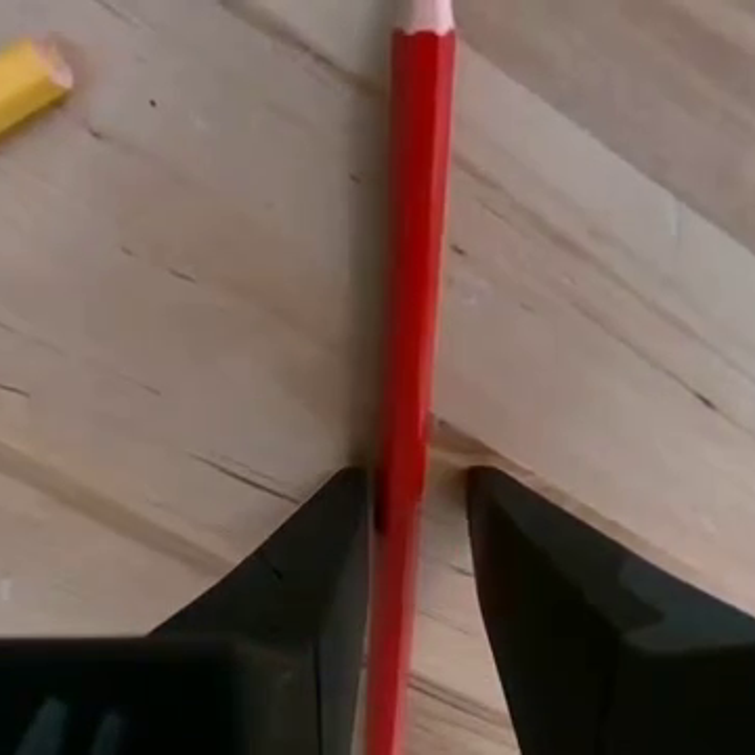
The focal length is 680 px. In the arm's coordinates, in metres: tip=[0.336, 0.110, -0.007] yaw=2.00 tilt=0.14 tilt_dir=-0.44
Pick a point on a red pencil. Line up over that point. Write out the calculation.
Red pencil: pixel (422, 40)
Where the gripper would land: (427, 493)
Gap right in the picture ≈ -0.003 m
Gap up in the picture ≈ 0.065 m
Picture right, in the arm's axes = (cos(yaw), sin(yaw)) = (cos(2.00), sin(2.00)) = (-0.416, 0.909)
Picture up, in the arm's axes = (-sin(yaw), cos(yaw)) = (-0.909, -0.416)
Move = gap right × picture right + gap up × picture up = -0.003 × (-0.416, 0.909) + 0.065 × (-0.909, -0.416) = (-0.058, -0.030) m
New position = tip + move = (0.336, 0.110) + (-0.058, -0.030) = (0.278, 0.080) m
Length of the move = √((-0.058)² + (-0.030)²) = 0.065 m
Lined up before moving (within 0.02 m)? 0.065 ≥ 0.02, so no
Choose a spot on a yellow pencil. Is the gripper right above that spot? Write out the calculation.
Yellow pencil: pixel (22, 80)
Where the gripper would land: (427, 493)
Gap right in the picture ≈ -0.053 m
Gap up in the picture ≈ 0.062 m
Picture right, in the arm's axes = (cos(yaw), sin(yaw)) = (cos(2.00), sin(2.00)) = (-0.416, 0.909)
Picture up, in the arm's axes = (-sin(yaw), cos(yaw)) = (-0.909, -0.416)
Move = gap right × picture right + gap up × picture up = -0.053 × (-0.416, 0.909) + 0.062 × (-0.909, -0.416) = (-0.034, -0.074) m
New position = tip + move = (0.336, 0.110) + (-0.034, -0.074) = (0.302, 0.036) m
Length of the move = √((-0.034)² + (-0.074)²) = 0.081 m
Lined up (within 0.02 m)? 0.081 ≥ 0.02, so no
